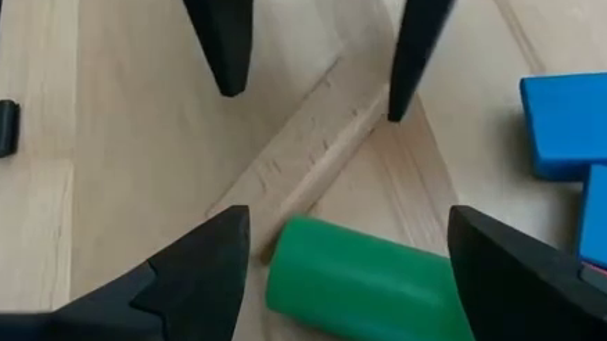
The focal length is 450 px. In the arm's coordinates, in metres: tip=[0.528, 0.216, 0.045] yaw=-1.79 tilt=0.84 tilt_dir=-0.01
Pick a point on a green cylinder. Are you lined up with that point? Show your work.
Green cylinder: at (361, 286)
Spot straight below the gripper: (363, 239)
Error right in the picture: about -0.001 m
Error up in the picture: about -0.014 m
Picture right, in the arm's axes = (cos(yaw), sin(yaw)) = (cos(-1.79), sin(-1.79)) = (-0.217, -0.976)
Picture up, in the arm's axes = (-sin(yaw), cos(yaw)) = (0.976, -0.217)
Move = error right * picture right + error up * picture up = -0.001 * (-0.217, -0.976) + (-0.014) * (0.976, -0.217) = (-0.013, 0.004) m
New position = tip + move = (0.528, 0.216) + (-0.013, 0.004) = (0.515, 0.220) m
Distance to move = sqrt((-0.013)^2 + 0.004^2) = 0.014 m
Lined up (within 0.02 m)? 0.014 < 0.02, so yes
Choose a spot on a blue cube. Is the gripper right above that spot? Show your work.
Blue cube: at (597, 119)
Spot straight below the gripper: (363, 239)
Error right in the picture: about 0.070 m
Error up in the picture: about 0.033 m
Picture right, in the arm's axes = (cos(yaw), sin(yaw)) = (cos(-1.79), sin(-1.79)) = (-0.217, -0.976)
Picture up, in the arm's axes = (-sin(yaw), cos(yaw)) = (0.976, -0.217)
Move = error right * picture right + error up * picture up = 0.070 * (-0.217, -0.976) + 0.033 * (0.976, -0.217) = (0.017, -0.075) m
New position = tip + move = (0.528, 0.216) + (0.017, -0.075) = (0.545, 0.141) m
Distance to move = sqrt(0.017^2 + (-0.075)^2) = 0.077 m
Lined up (within 0.02 m)? 0.077 >= 0.02, so no
